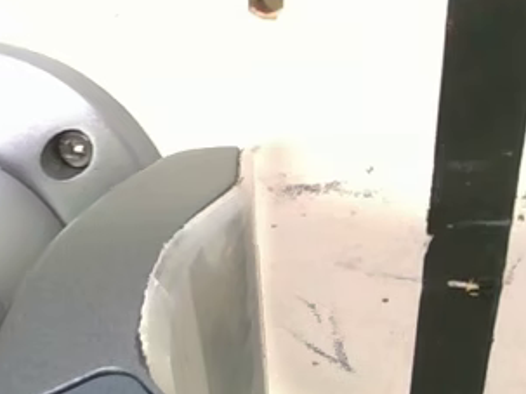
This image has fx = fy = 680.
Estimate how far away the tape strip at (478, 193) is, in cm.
16.0
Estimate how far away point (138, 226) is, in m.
0.09
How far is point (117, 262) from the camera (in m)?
0.09
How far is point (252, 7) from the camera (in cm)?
15.7
